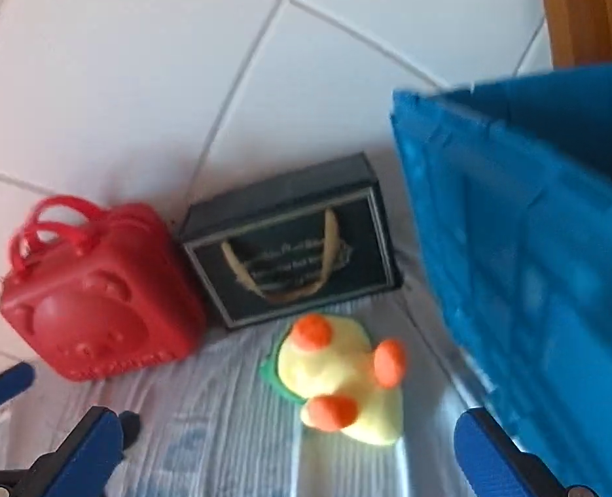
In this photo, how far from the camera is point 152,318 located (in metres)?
0.49

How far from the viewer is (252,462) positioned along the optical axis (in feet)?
1.29

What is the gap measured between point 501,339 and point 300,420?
26.5cm

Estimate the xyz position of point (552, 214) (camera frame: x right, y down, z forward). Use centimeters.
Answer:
(10.8, -1.8, 15.3)

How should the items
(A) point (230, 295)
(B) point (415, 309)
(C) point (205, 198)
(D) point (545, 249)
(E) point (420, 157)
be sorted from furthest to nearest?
(C) point (205, 198)
(A) point (230, 295)
(B) point (415, 309)
(E) point (420, 157)
(D) point (545, 249)

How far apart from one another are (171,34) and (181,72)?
61 millimetres

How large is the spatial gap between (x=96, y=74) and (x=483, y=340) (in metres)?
0.58

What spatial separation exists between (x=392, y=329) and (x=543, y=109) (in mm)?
318

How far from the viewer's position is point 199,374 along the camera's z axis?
53.2cm

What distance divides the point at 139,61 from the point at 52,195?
10.02 inches

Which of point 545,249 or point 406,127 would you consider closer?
point 545,249

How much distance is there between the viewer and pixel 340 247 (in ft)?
1.69

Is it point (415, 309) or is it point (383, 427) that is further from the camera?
point (415, 309)

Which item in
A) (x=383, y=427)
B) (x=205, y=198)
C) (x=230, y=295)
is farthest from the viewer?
(x=205, y=198)

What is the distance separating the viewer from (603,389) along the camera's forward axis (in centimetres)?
13.2

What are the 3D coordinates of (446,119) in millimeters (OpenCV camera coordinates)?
(90, -84, 239)

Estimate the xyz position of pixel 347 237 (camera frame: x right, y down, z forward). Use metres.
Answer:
(0.052, -0.015, 0.507)

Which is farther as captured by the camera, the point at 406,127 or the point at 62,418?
the point at 62,418

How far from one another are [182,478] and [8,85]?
24.11 inches

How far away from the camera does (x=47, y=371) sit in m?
0.65

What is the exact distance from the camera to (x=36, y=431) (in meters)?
0.51

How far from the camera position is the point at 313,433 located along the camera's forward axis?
405 millimetres

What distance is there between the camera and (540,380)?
19.4 cm
